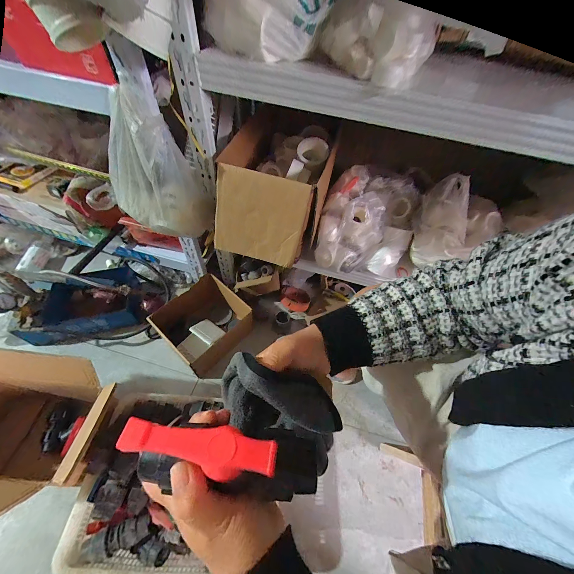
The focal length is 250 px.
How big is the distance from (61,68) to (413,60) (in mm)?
620

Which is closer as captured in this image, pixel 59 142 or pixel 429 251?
pixel 429 251

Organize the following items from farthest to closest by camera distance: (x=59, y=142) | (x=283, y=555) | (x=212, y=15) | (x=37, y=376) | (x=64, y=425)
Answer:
(x=59, y=142) → (x=64, y=425) → (x=37, y=376) → (x=212, y=15) → (x=283, y=555)

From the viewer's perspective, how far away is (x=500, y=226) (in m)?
0.704

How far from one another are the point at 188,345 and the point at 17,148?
2.883 feet

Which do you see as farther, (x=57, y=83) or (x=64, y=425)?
(x=64, y=425)

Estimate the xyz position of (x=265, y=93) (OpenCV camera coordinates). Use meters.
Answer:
(-0.037, -0.338, 0.431)

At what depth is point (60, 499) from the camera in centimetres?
59.3

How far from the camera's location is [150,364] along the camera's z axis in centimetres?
78.1

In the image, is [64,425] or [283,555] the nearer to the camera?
[283,555]

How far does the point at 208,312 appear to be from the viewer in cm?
86.0

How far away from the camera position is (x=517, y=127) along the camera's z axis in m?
0.382

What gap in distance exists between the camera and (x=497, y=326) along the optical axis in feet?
0.857

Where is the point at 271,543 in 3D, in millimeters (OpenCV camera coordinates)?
(-11, 193, 186)

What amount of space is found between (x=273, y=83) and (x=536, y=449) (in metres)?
0.563

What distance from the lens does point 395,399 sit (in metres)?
0.413

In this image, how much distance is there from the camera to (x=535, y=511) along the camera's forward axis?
6.78 inches

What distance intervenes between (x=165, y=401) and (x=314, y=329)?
51.7 cm

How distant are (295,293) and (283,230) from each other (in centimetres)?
41.6

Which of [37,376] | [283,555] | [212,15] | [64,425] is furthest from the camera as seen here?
[64,425]

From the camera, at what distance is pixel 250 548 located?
17.4 centimetres

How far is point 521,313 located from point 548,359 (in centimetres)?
4.9

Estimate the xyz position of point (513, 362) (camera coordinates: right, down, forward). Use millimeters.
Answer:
(199, 66, 218)
